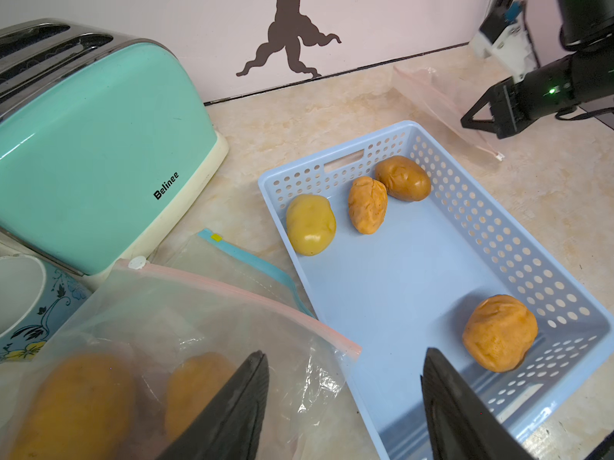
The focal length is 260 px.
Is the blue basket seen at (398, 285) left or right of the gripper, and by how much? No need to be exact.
Just about 76 millimetres right.
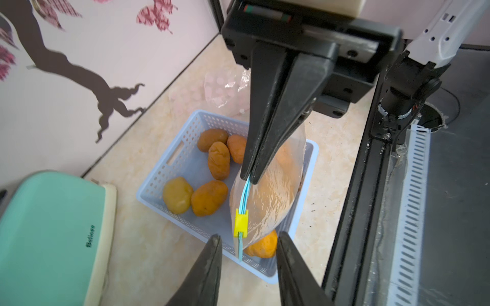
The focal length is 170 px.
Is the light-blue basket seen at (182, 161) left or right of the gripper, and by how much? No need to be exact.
Just about 176 millimetres left.
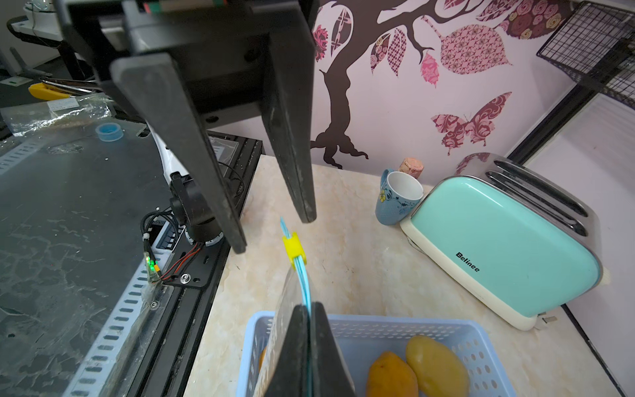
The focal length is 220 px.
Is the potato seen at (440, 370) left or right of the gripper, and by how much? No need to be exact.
Just about 178 millimetres right.
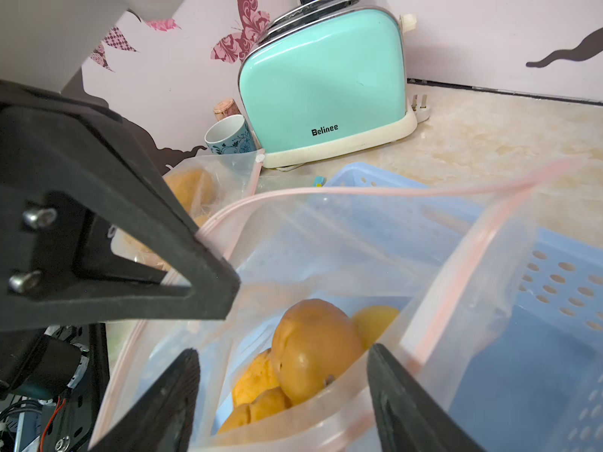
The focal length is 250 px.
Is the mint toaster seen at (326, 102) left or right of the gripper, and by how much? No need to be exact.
Just about 62 millimetres right.
